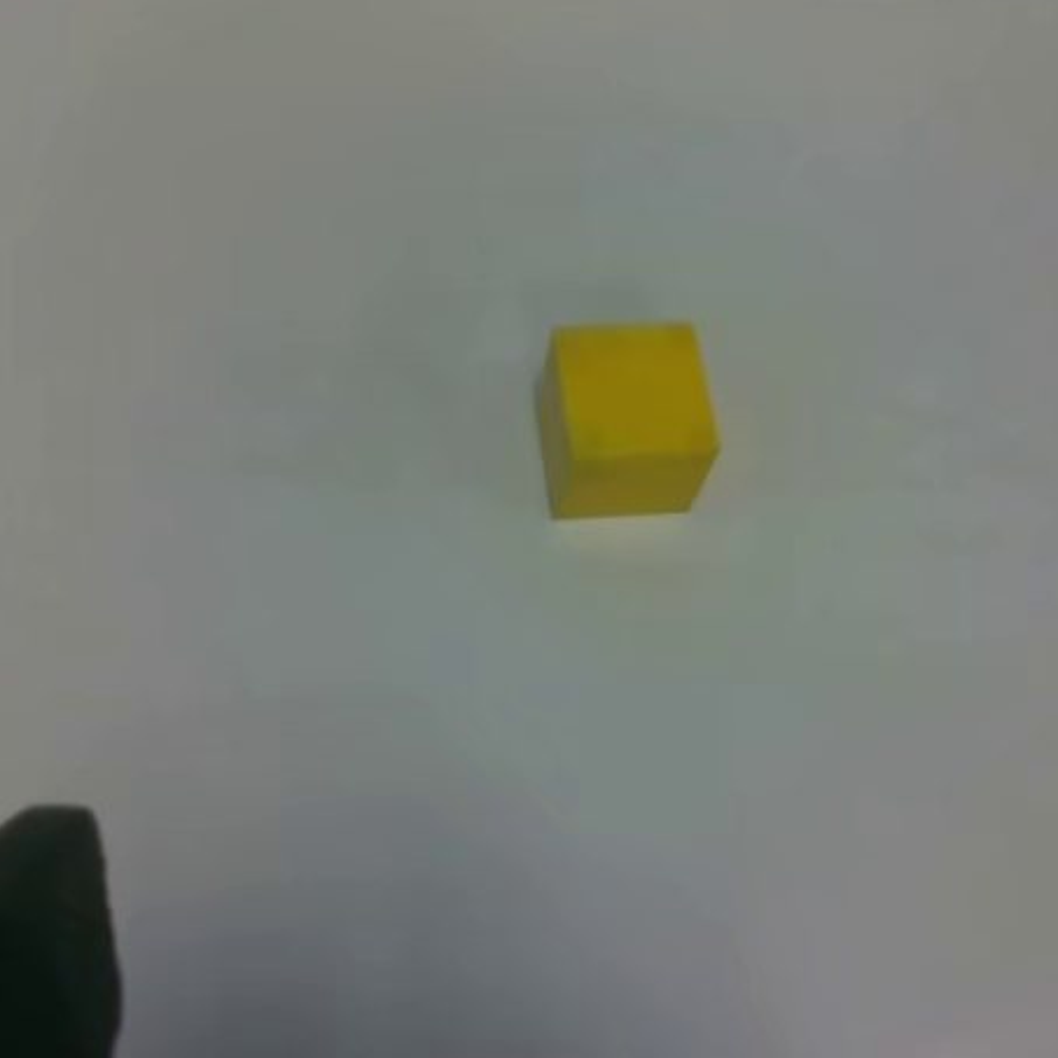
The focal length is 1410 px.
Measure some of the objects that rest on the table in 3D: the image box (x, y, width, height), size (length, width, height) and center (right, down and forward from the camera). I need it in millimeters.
1. yellow cube: [537, 325, 182, 193]; [40, 40, 38]; [23, -26, 374] mm

